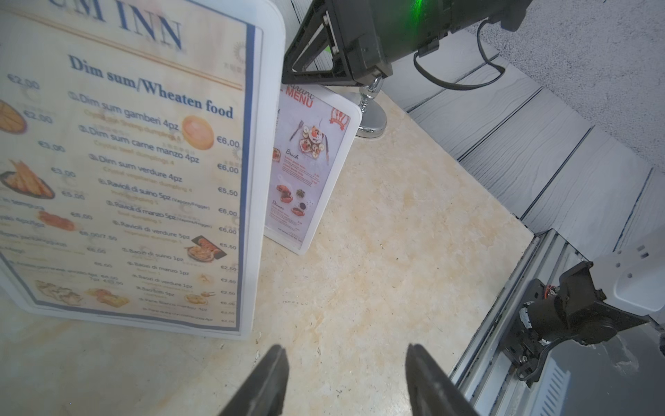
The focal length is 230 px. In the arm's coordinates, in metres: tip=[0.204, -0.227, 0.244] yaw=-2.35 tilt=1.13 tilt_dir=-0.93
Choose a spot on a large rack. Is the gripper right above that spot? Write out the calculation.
Large rack: pixel (268, 144)
Spot straight below the gripper: (282, 386)
Error right in the picture ≈ -0.047 m
Error up in the picture ≈ 0.108 m
Picture right, in the arm's axes = (cos(yaw), sin(yaw)) = (cos(-2.35), sin(-2.35)) = (-0.703, -0.711)
Picture up, in the arm's axes = (-sin(yaw), cos(yaw)) = (0.711, -0.703)
Move = error right * picture right + error up * picture up = -0.047 * (-0.703, -0.711) + 0.108 * (0.711, -0.703) = (0.110, -0.043) m
New position = tip + move = (0.204, -0.227) + (0.110, -0.043) = (0.314, -0.270) m
Distance to move = sqrt(0.110^2 + (-0.043)^2) = 0.118 m
Lined up (within 0.02 m)? 0.118 >= 0.02, so no
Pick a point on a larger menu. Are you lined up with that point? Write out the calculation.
Larger menu: pixel (126, 172)
Spot straight below the gripper: (282, 386)
Error right in the picture ≈ -0.136 m
Error up in the picture ≈ 0.101 m
Picture right, in the arm's axes = (cos(yaw), sin(yaw)) = (cos(-2.35), sin(-2.35)) = (-0.703, -0.711)
Picture up, in the arm's axes = (-sin(yaw), cos(yaw)) = (0.711, -0.703)
Move = error right * picture right + error up * picture up = -0.136 * (-0.703, -0.711) + 0.101 * (0.711, -0.703) = (0.167, 0.026) m
New position = tip + move = (0.204, -0.227) + (0.167, 0.026) = (0.371, -0.201) m
Distance to move = sqrt(0.167^2 + 0.026^2) = 0.169 m
Lined up (within 0.02 m)? 0.169 >= 0.02, so no
